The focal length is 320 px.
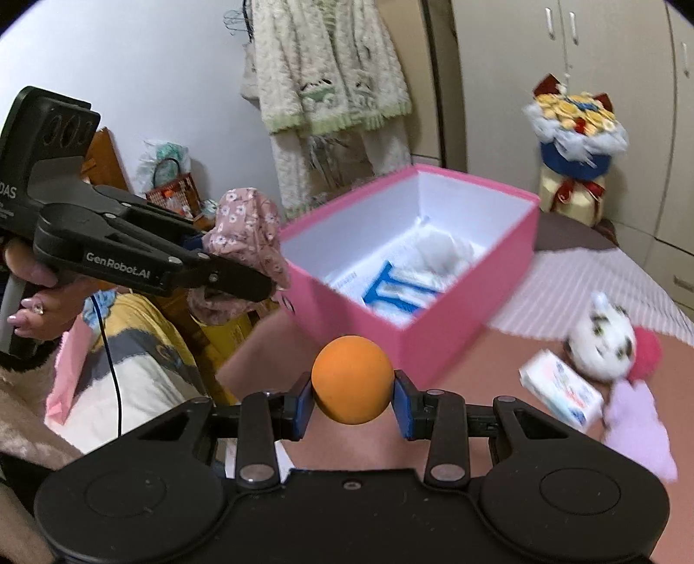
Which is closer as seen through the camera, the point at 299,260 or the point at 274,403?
the point at 274,403

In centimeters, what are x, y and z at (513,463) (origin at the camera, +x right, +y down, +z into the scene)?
(3.3, 3.2, 5.5)

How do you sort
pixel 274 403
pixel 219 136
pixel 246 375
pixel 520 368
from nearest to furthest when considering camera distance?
pixel 274 403
pixel 520 368
pixel 246 375
pixel 219 136

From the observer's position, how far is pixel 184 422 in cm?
8.0

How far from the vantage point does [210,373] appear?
1226mm

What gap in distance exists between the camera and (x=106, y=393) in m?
0.638

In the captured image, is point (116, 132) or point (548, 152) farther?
point (116, 132)

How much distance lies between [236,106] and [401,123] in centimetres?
79.5

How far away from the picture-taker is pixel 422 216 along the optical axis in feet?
1.666

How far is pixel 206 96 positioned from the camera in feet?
3.737

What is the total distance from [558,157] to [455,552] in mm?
815

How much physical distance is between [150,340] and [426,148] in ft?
4.069

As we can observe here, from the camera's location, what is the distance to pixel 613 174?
0.660 meters

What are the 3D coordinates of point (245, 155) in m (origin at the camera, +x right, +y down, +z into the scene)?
(-0.527, -0.759, 1.425)

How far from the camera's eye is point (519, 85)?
27.57 inches

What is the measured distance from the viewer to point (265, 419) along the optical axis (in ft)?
0.266

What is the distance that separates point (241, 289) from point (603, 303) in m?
0.325

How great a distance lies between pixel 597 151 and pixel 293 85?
86.4 centimetres

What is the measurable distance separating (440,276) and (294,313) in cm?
18.3

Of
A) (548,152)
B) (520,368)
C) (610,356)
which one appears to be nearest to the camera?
(610,356)

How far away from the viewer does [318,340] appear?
0.358m

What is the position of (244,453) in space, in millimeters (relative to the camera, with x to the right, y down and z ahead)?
(-23, 32, 63)
